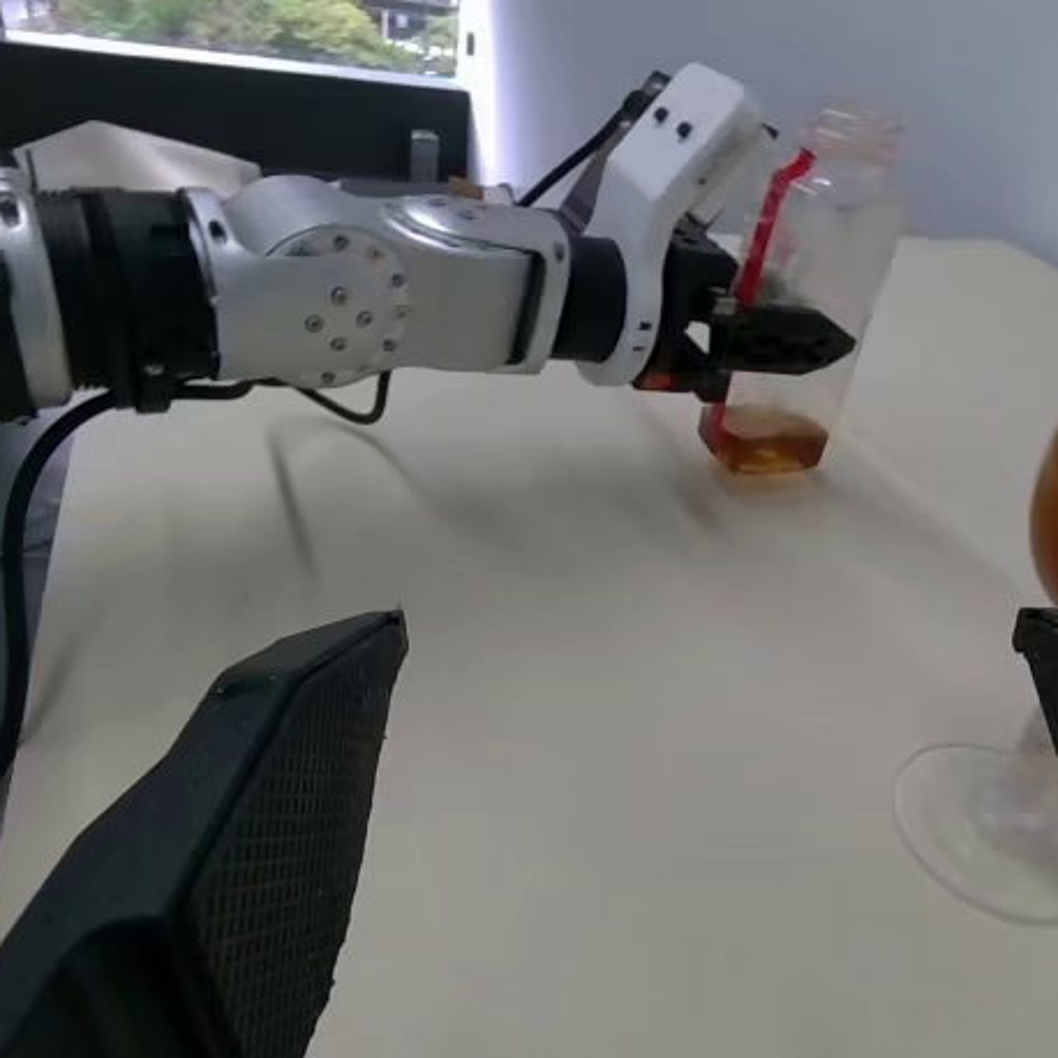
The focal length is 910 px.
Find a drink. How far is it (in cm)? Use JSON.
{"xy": [754, 440], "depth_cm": 43.1}
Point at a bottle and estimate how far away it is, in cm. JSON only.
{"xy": [825, 232], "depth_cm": 36.2}
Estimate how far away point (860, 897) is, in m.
0.258
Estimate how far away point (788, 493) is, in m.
0.433
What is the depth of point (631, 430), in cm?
46.2
